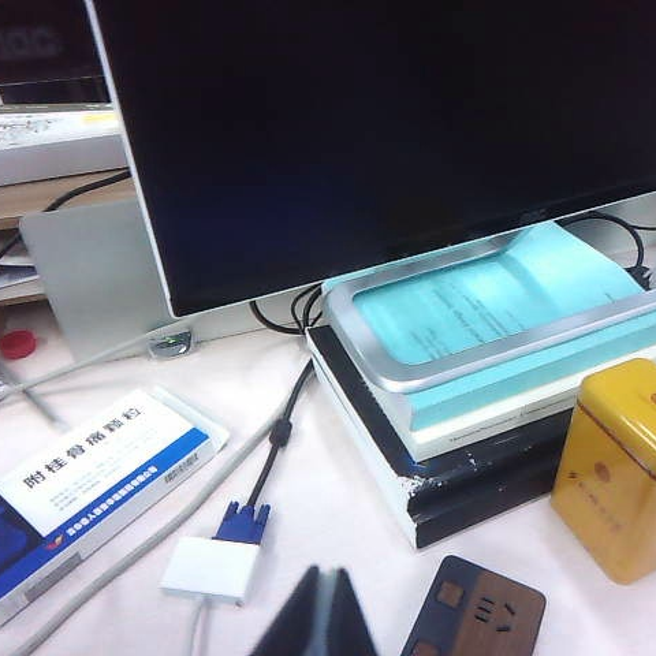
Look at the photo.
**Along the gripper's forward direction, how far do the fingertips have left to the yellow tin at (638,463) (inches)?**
8.8

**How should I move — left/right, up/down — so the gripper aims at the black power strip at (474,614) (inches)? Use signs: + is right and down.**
2.4, 10.3

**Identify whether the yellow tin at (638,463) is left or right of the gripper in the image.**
right

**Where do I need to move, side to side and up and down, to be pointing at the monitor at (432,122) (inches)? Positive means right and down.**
1.3, -0.2

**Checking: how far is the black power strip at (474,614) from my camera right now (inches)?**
15.2

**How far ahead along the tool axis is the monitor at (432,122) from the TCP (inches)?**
13.1

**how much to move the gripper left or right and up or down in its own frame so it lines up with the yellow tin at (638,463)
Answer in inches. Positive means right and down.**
6.2, 6.7

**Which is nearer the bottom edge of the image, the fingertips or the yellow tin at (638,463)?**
the fingertips

